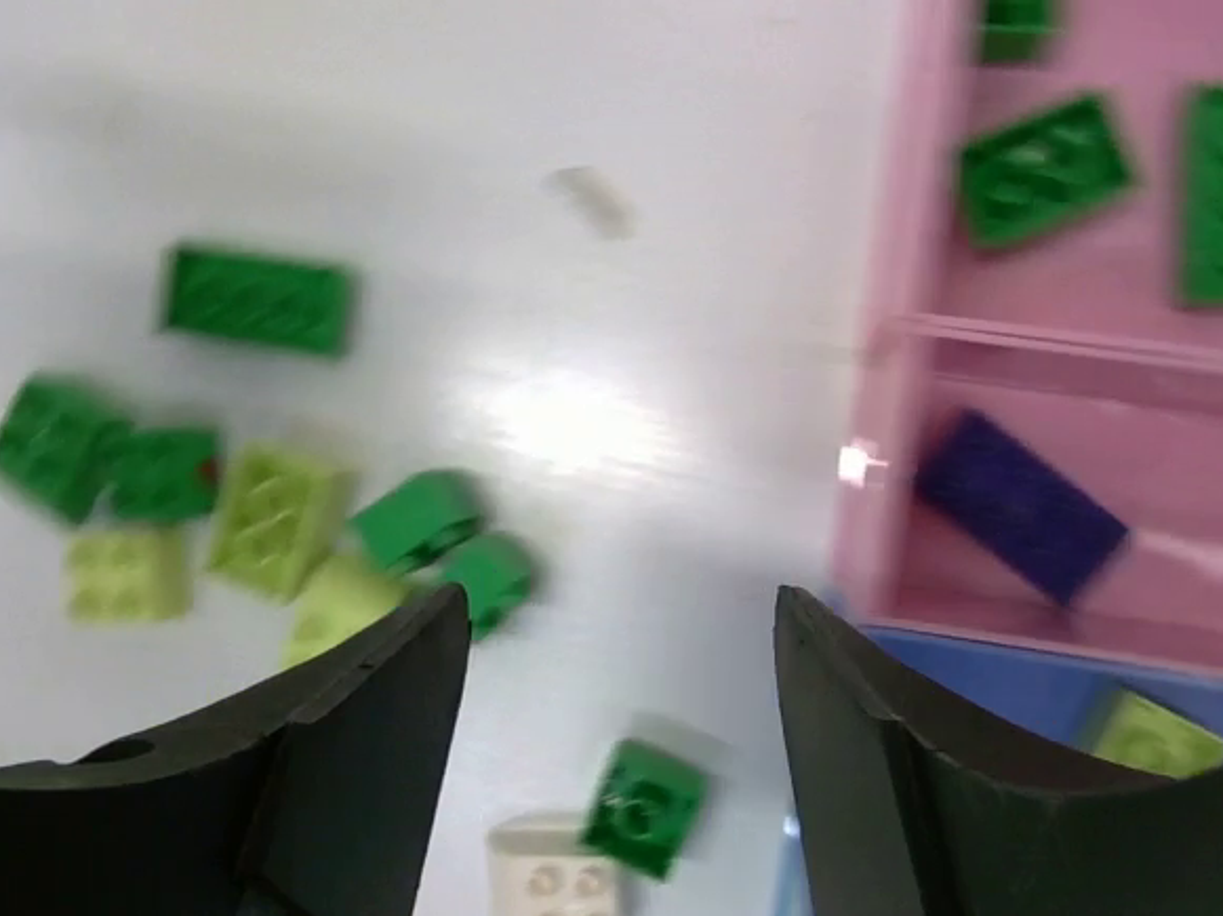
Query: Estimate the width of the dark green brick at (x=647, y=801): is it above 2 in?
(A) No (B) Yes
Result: A
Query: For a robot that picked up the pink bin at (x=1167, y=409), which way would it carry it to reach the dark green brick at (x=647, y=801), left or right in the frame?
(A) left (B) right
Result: A
